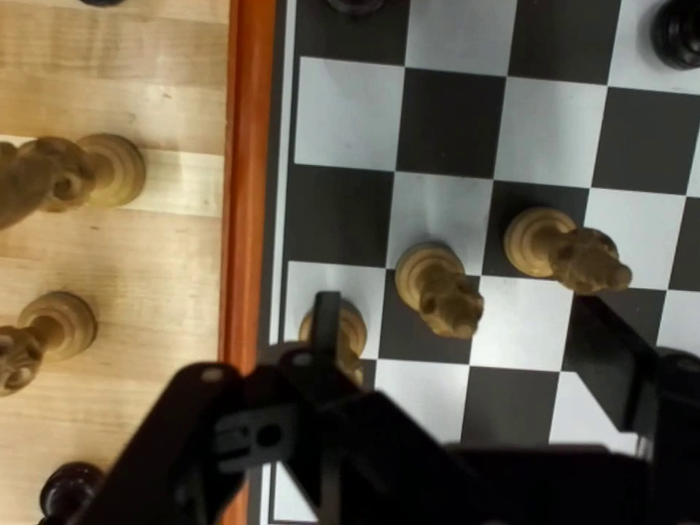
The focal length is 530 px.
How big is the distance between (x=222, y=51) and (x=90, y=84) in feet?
0.187

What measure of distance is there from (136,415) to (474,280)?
169 mm

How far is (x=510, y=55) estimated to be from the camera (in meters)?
0.204

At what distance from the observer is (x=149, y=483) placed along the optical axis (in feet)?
0.273

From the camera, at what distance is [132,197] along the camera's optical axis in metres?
0.230

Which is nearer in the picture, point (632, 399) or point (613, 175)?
point (632, 399)

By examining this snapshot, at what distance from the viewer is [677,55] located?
0.196m

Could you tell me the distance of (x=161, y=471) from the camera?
3.38 inches

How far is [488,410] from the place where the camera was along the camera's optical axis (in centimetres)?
23.4

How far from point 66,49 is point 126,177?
0.058 m

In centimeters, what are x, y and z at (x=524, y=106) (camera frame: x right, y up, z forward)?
(6.8, 6.1, 20.7)

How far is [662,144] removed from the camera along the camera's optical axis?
0.690ft

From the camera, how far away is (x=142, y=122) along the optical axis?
22.8 centimetres

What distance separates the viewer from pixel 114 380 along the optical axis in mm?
252

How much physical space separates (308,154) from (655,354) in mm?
140

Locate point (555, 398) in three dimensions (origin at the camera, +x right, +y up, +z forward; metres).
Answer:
(0.090, -0.060, 0.233)

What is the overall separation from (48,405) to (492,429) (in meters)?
0.206

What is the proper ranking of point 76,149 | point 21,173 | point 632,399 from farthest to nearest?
point 76,149 > point 21,173 > point 632,399

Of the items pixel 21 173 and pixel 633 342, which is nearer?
pixel 633 342

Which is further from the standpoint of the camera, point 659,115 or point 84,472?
point 84,472

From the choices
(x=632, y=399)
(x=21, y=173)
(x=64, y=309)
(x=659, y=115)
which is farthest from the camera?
(x=64, y=309)

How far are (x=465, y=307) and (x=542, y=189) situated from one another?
77 mm

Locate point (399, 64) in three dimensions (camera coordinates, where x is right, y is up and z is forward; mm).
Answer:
(19, 76, 204)
